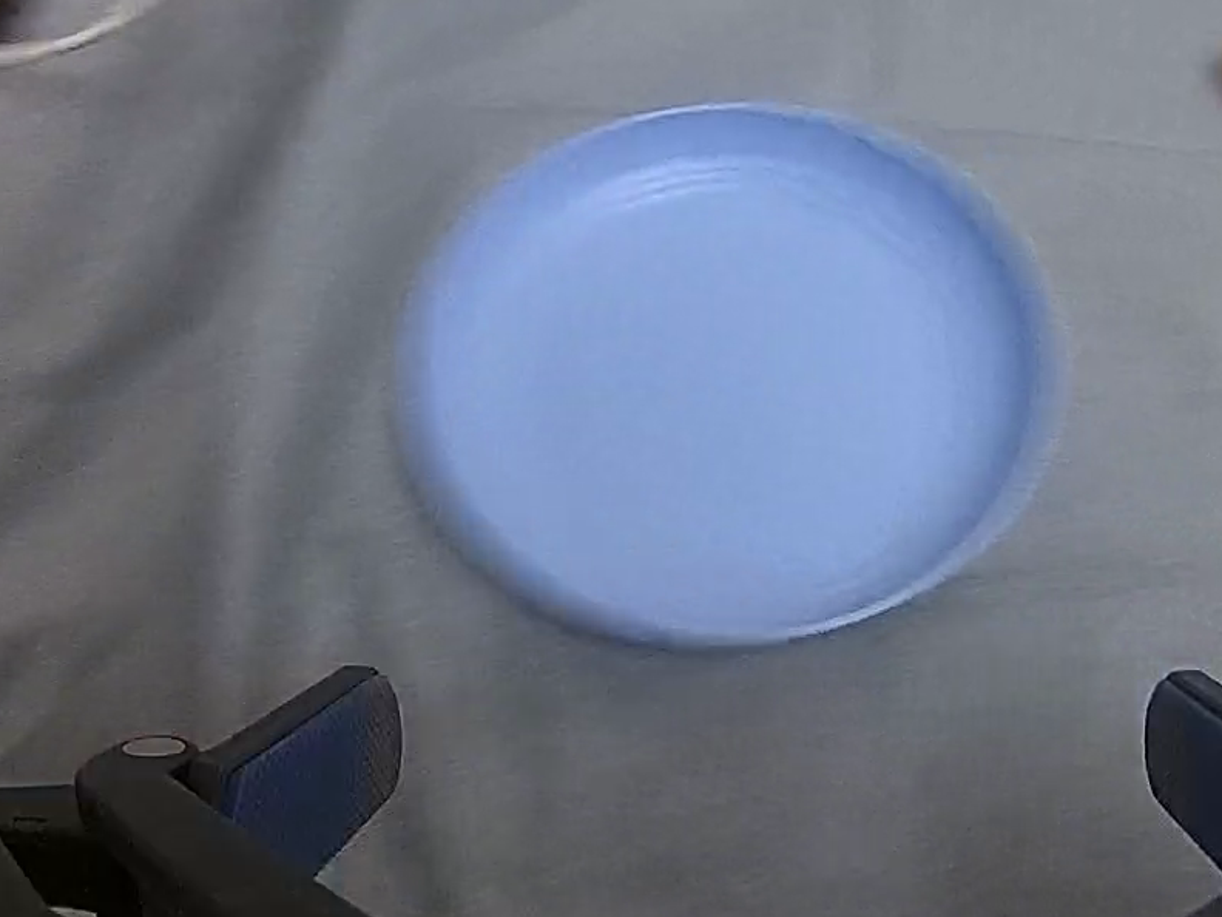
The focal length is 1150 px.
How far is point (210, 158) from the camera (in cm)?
32.4
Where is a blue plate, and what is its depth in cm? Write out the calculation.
Pixel: (732, 377)
Endpoints: (398, 375), (1057, 375)
Size in the image = 1057 - 398 = 659 px
Real size: about 19.6 cm
Depth = focal length * real size / size in the image = 1150 * 19.6 / 659 = 34.2 cm
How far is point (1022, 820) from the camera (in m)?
0.288
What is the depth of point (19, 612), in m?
0.231
